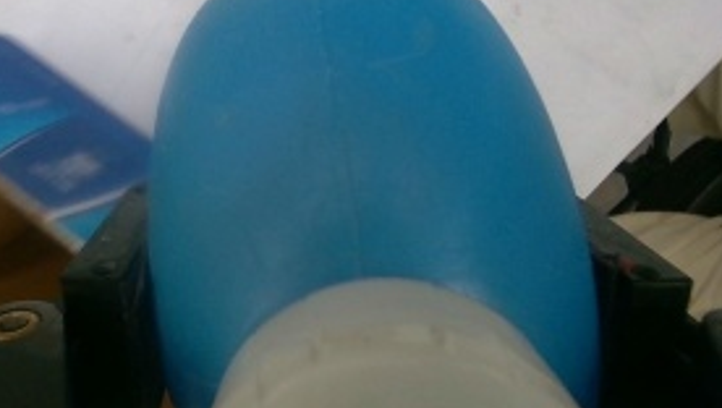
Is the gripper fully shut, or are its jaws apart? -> Open, with its jaws apart
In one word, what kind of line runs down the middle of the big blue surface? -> Seam
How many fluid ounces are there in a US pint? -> There are 16 US fluid ounces in a US pint.
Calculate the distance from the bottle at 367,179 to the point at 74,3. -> Approx. 15.2 inches
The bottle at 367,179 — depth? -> Approx. 2.7 inches
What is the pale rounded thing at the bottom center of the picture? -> A whitish cap
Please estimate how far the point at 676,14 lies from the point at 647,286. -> Approx. 15.2 inches
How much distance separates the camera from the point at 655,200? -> Approx. 26.6 inches
